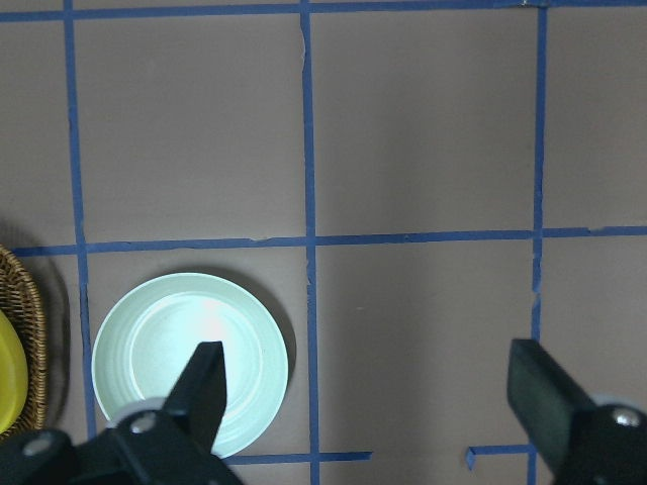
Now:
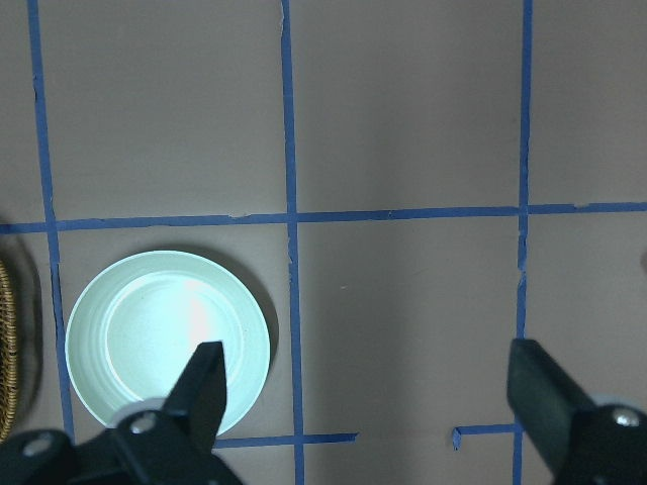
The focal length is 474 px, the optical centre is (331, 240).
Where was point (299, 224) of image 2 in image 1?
[318, 247]
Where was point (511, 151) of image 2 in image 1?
[524, 176]
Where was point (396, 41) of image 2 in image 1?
[412, 71]
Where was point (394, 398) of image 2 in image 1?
[410, 418]
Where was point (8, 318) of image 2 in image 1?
[39, 337]
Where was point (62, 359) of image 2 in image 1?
[88, 375]
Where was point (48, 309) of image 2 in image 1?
[76, 328]
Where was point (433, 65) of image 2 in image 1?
[448, 93]
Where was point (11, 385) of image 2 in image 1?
[40, 401]
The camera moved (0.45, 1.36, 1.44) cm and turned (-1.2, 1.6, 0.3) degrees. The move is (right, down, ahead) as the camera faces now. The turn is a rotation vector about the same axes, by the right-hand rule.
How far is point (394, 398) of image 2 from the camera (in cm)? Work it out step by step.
Same point in image 1: (410, 418)
Lens distortion: small
Corrected for the turn = (410, 418) rotated by (1.2, -1.6, -0.3) degrees = (397, 406)
Disparity in y = 406 - 398 = 8 px, too small to triangulate
Depth by eye ~ 50.3 cm
